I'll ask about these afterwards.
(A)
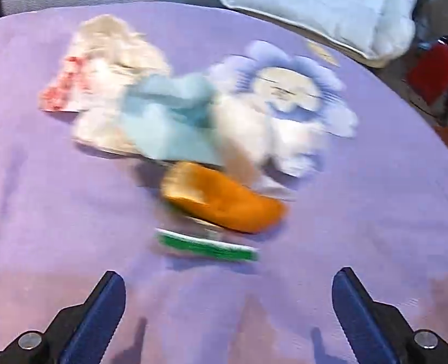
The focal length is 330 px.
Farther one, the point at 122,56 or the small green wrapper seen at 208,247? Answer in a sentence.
Ranking the point at 122,56 and the small green wrapper seen at 208,247 by depth, the farther comes out as the point at 122,56.
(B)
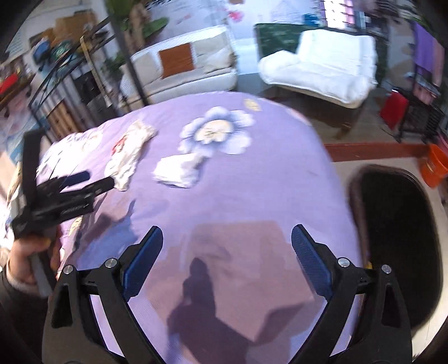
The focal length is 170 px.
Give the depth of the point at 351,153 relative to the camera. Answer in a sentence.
Along the camera's viewing axis, the point at 351,153 is 90.4 cm out.
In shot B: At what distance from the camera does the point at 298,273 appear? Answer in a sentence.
Relative to the camera, the point at 298,273 sits at a depth of 12.4 cm.
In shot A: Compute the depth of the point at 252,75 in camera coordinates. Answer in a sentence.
The range from the camera to the point at 252,75 is 29.5 cm.
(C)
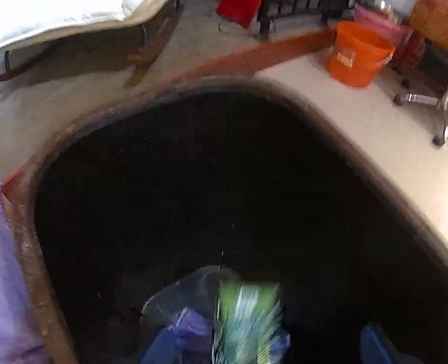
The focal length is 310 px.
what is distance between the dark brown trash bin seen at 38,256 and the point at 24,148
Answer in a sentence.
In the real scene, the dark brown trash bin seen at 38,256 and the point at 24,148 are separated by 84.9 cm, point to point.
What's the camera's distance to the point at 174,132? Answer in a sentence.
From where the picture was taken, the point at 174,132 is about 22.7 cm away.
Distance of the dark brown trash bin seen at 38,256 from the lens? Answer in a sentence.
Looking through the camera, the dark brown trash bin seen at 38,256 is about 12.5 cm away.
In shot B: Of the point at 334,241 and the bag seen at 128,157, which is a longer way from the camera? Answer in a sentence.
Of the point at 334,241 and the bag seen at 128,157, the one with the larger depth is the bag seen at 128,157.
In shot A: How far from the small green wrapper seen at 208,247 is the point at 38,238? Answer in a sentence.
From the point at 38,238 to the small green wrapper seen at 208,247 it is 9.7 cm.
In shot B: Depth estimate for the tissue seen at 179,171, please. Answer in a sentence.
The range from the camera to the tissue seen at 179,171 is 24.7 cm.
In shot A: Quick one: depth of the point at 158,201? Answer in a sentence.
The point at 158,201 has a depth from the camera of 19.9 cm.
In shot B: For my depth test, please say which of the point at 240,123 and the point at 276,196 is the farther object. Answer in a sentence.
Of the point at 240,123 and the point at 276,196, the one sitting further away is the point at 240,123.
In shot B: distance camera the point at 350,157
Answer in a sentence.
The scene depth at the point at 350,157 is 92.5 cm.
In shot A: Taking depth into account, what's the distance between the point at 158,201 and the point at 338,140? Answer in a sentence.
A straight line from the point at 158,201 to the point at 338,140 would be 15.5 cm long.
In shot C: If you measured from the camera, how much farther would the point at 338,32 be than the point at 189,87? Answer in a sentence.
Along the optical axis, the point at 338,32 is offset behind the point at 189,87 by 97.8 cm.
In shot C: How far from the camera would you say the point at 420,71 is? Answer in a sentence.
Looking through the camera, the point at 420,71 is about 138.2 cm away.
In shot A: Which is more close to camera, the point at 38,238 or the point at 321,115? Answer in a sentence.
Of the point at 38,238 and the point at 321,115, nearest the camera position is the point at 38,238.
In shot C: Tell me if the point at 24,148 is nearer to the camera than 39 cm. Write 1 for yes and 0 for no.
0
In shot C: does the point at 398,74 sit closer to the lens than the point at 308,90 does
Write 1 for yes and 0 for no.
0
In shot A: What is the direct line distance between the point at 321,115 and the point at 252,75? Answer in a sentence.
The segment joining the point at 321,115 and the point at 252,75 has a length of 7.2 cm.
